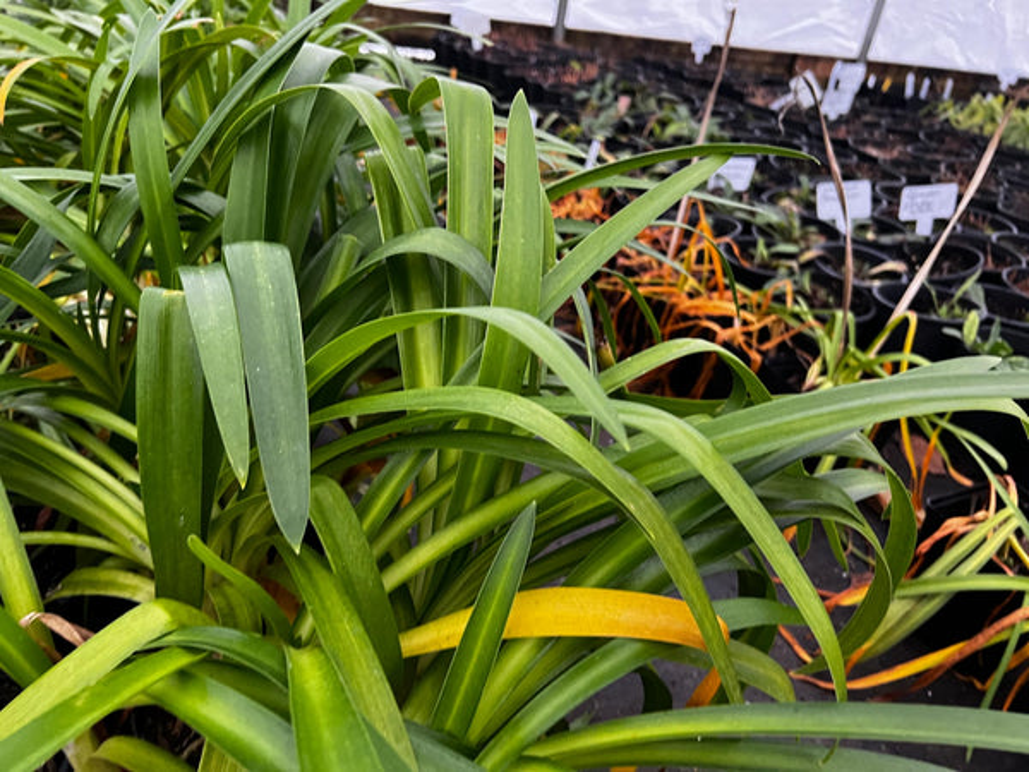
### The yellow leaf seen at (571, 618) is how far from the camera?
62.2 centimeters

### what is distance between the yellow leaf seen at (571, 618) and the green strap-like leaf seen at (590, 465)
11.9 centimeters

### So how far away from us is the black plastic pot seen at (964, 603) in this picture?
108.5 centimeters

### closest to cam between the green strap-like leaf seen at (590, 465) and the black nursery pot seen at (928, 321)?
the green strap-like leaf

### What is the depth value of the spot at (336, 311)?
77.7 centimeters

